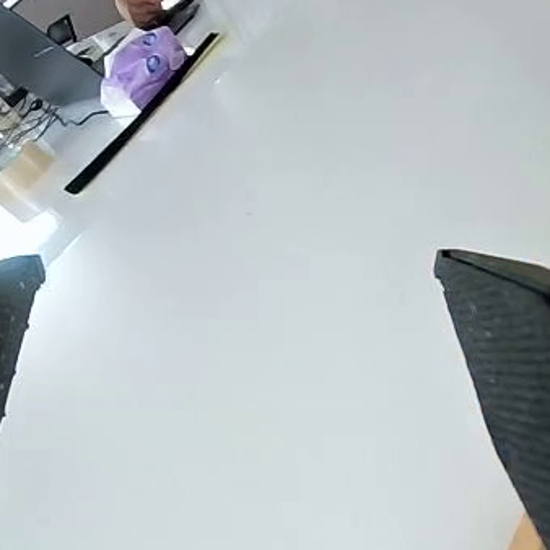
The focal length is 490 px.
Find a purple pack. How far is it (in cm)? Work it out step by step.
Location: (147, 62)
Edge pixels: (107, 107), (172, 32)
Apparent size = sqrt((172 - 107)^2 + (107 - 32)^2) = 99 px
Actual size ≈ 13.8 cm
Distance = focal length * actual size / apparent size = 490 * 13.8 / 99 = 68.3 cm
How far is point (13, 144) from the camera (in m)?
1.01
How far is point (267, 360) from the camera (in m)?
0.25
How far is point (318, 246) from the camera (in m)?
0.29
